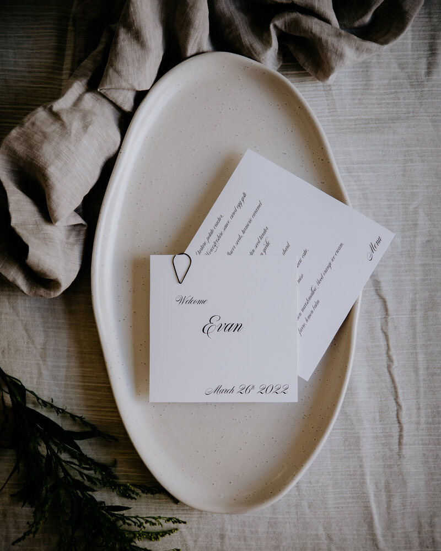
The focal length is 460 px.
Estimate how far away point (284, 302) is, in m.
0.334
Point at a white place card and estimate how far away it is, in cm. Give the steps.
Pixel: (299, 233)
Opposite edges: (232, 175), (351, 306)
Apparent span = √((351 - 232)² + (306 - 175)²) = 177 px
Actual span ≈ 12.9 cm
Distance from the camera = focal length · actual span / apparent span = 460 · 12.9 / 177 = 33.5 cm
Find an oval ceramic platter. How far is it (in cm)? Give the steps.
Pixel: (165, 224)
Opposite edges: (198, 55), (218, 512)
Apparent span = √((218 - 198)² + (512 - 55)²) = 457 px
Actual span ≈ 33.7 cm
Distance from the camera = focal length · actual span / apparent span = 460 · 33.7 / 457 = 33.9 cm
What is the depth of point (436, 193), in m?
0.369
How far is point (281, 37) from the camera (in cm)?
35.6
